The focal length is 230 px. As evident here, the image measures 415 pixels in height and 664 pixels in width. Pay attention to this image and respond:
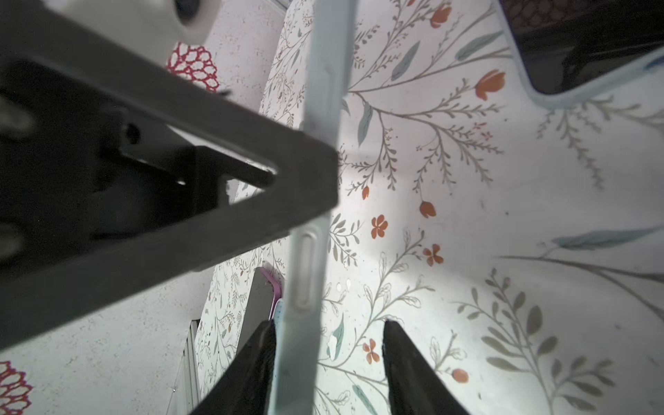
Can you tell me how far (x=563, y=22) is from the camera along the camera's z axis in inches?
4.07

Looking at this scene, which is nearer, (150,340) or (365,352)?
(365,352)

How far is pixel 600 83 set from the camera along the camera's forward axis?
9.1 centimetres

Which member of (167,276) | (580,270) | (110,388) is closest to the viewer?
(167,276)

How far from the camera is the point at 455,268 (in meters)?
0.127

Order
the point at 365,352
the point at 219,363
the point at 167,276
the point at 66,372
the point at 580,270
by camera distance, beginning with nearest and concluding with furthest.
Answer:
the point at 167,276
the point at 580,270
the point at 365,352
the point at 219,363
the point at 66,372

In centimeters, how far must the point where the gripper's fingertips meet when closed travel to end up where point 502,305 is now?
8.2

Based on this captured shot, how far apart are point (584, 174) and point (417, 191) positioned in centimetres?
7.6

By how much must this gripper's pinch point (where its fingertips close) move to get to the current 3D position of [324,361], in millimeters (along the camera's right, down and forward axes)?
(-4, 72, 95)

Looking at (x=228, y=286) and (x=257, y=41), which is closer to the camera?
(x=228, y=286)

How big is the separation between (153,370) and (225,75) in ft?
2.161

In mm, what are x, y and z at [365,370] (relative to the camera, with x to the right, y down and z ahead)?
(24, 107, 158)

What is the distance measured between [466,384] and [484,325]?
28mm

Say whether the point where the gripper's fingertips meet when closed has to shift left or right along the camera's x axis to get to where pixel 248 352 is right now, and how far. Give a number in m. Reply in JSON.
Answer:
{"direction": "left", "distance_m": 0.025}

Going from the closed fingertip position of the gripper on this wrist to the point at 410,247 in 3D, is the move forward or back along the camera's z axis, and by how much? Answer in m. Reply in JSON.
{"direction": "forward", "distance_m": 0.056}

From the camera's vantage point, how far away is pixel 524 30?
0.115 meters

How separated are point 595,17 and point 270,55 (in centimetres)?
56.3

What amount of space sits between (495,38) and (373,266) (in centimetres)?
15.3

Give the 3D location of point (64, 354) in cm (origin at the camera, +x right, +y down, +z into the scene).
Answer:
(-51.7, 27.8, 44.9)

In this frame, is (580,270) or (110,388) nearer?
(580,270)

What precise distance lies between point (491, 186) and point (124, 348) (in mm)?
724

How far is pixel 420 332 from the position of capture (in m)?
0.134

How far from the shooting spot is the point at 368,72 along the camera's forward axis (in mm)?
223

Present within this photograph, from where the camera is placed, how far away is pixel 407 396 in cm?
6.8

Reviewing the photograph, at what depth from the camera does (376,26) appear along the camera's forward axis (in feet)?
0.747

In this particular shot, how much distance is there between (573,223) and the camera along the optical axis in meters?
0.095

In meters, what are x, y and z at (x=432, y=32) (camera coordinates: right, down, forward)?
(0.076, -0.118, 0.172)
